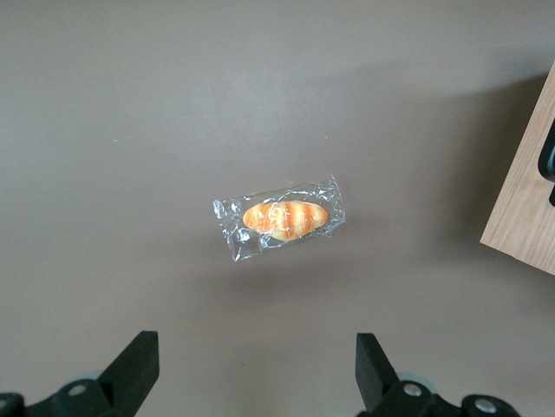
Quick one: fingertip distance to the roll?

34.2 centimetres away.

